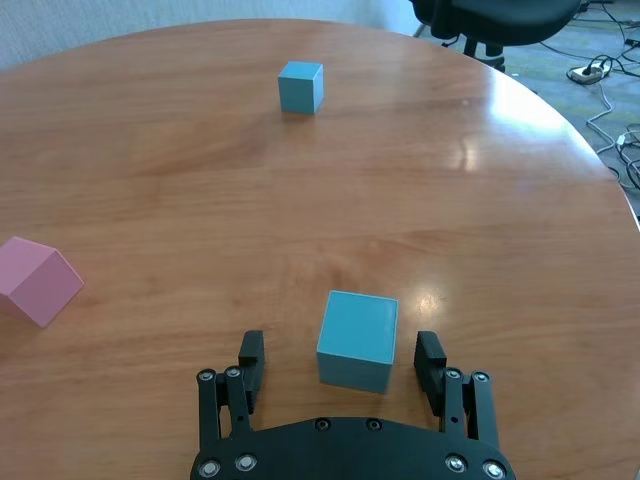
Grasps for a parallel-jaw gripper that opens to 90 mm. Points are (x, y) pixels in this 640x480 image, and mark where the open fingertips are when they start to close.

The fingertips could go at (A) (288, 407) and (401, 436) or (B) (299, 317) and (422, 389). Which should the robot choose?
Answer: B

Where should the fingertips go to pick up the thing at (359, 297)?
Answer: [[300, 340], [416, 360]]

